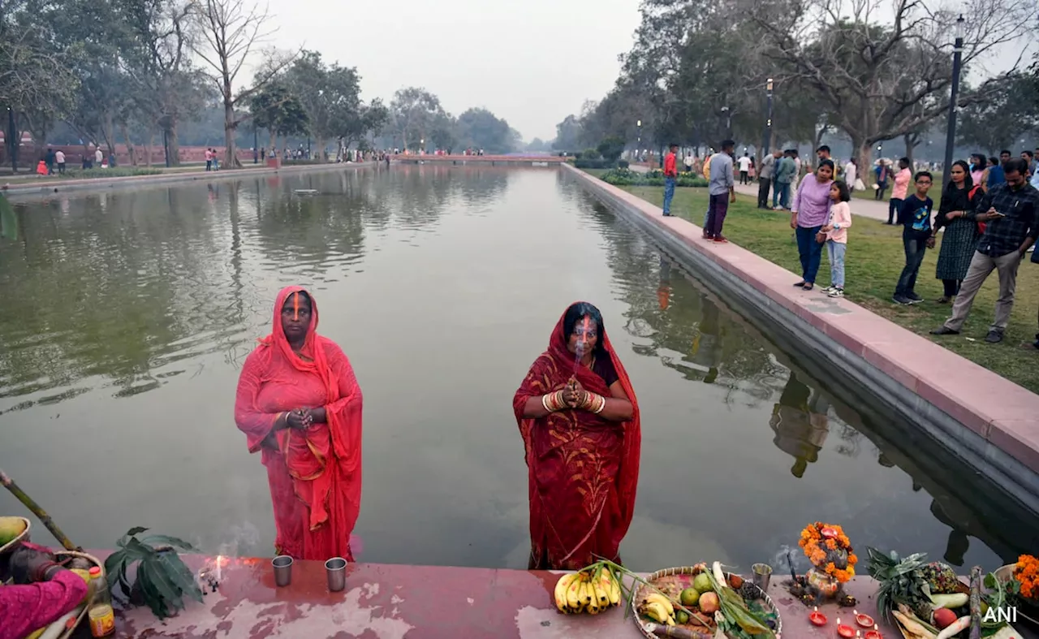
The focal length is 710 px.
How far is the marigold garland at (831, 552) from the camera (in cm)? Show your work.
Edges: (810, 523), (849, 580)
Physical size ≈ 25.7 cm
Size in the image = √((849 - 810)² + (580 - 523)²) = 69 px
Distance from the camera = focal length × physical size / size in the image = 710 × 25.7 / 69 = 264.4 cm
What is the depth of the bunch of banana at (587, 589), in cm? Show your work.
Edges: (553, 590), (621, 590)
Physical size ≈ 24.3 cm
Size in the image = 621 - 553 = 68 px
Distance from the camera = focal length × physical size / size in the image = 710 × 24.3 / 68 = 253.7 cm
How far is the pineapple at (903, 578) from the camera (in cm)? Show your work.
Edges: (886, 553), (886, 618)
Physical size ≈ 23.4 cm
Size in the image = 618 - 553 = 65 px
Distance from the camera = focal length × physical size / size in the image = 710 × 23.4 / 65 = 255.6 cm
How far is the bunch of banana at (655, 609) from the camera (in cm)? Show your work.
Edges: (642, 600), (675, 622)
Physical size ≈ 14.0 cm
Size in the image = √((675 - 642)² + (622 - 600)²) = 40 px
Distance from the camera = focal length × physical size / size in the image = 710 × 14.0 / 40 = 248.5 cm
